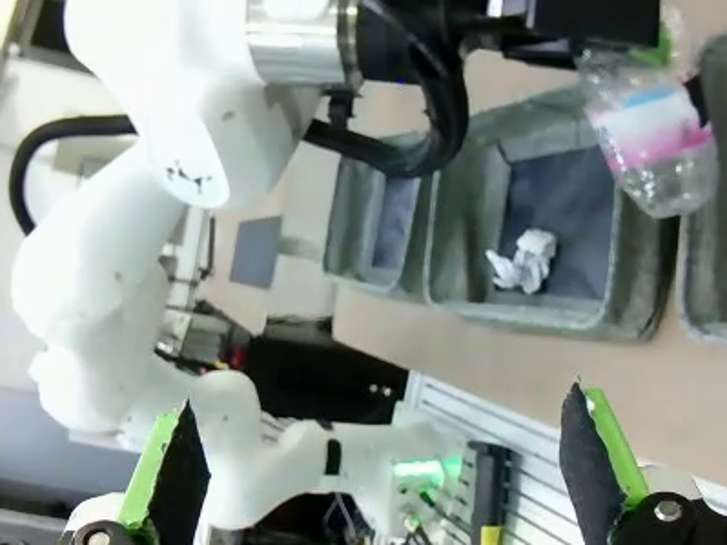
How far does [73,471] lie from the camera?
16.858 feet

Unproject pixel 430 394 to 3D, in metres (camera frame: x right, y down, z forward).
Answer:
(0.116, 0.210, 1.138)

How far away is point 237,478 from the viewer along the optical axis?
907 millimetres

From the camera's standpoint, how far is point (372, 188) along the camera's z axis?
3.651 feet

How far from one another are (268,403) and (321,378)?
0.195 meters

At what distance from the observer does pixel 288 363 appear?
2138mm

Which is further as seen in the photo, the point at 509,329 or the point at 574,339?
the point at 509,329

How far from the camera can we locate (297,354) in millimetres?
2149

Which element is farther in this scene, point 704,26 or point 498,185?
point 498,185

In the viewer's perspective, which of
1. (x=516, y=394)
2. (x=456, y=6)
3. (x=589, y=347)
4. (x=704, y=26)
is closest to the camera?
(x=456, y=6)

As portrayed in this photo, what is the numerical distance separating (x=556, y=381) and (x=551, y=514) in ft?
0.865

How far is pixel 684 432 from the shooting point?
19.47 inches

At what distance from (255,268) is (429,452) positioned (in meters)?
1.325

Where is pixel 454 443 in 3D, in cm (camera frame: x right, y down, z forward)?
(14.5, 27.2, 103.7)

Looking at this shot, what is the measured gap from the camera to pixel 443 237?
768 millimetres

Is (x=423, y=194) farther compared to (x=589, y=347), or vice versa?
(x=423, y=194)

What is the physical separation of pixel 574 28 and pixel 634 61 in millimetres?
50

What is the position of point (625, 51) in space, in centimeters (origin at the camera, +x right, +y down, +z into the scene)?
(12.2, -10.1, 28.3)

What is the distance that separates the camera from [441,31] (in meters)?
0.302

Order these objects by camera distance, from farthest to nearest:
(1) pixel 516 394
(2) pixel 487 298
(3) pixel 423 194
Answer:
1. (3) pixel 423 194
2. (2) pixel 487 298
3. (1) pixel 516 394

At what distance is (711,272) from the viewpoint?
44.4 cm

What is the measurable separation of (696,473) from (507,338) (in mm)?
302

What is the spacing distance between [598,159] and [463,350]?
0.298 metres
